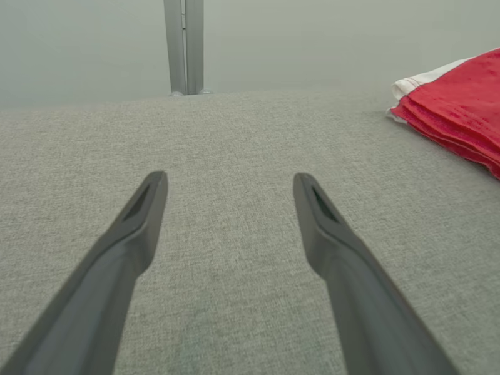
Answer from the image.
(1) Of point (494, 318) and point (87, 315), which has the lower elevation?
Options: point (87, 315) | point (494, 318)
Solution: point (494, 318)
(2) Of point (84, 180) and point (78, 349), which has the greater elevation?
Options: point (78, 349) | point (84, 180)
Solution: point (78, 349)
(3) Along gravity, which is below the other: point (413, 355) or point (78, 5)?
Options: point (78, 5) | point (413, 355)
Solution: point (78, 5)
